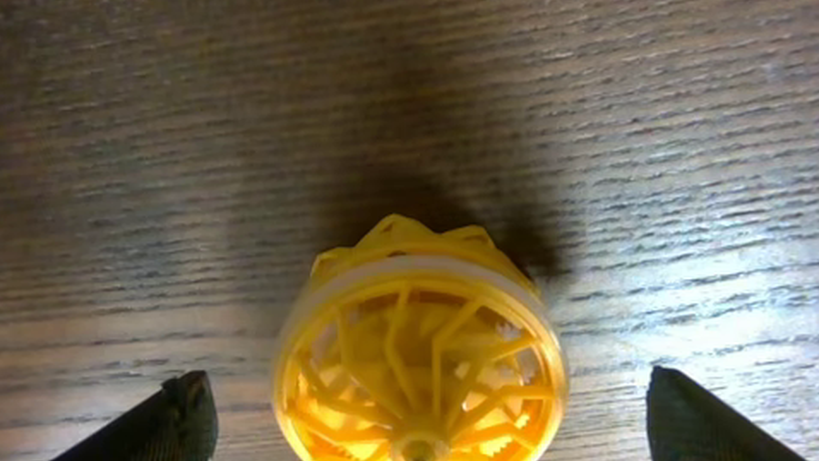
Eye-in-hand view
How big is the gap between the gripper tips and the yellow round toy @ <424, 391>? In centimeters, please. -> 0.7 centimeters
